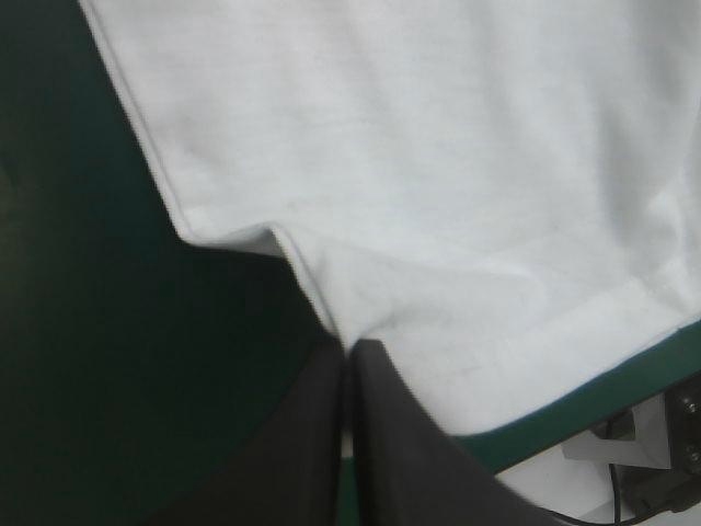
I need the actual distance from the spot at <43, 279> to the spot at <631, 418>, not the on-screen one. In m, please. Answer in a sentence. In the real scene, the spot at <43, 279> and the spot at <631, 418> are separated by 0.360 meters, point to point.
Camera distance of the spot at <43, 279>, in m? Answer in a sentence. The z-distance from the camera to the spot at <43, 279> is 0.143 meters.
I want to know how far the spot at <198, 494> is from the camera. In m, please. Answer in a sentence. Along the camera's viewing axis, the spot at <198, 494> is 0.064 meters out.
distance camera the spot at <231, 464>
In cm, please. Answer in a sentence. The camera sees the spot at <231, 464> at a depth of 7.2 centimeters.
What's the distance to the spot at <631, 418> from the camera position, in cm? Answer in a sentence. The spot at <631, 418> sits 36.0 centimeters from the camera.
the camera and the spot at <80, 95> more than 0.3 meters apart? No.
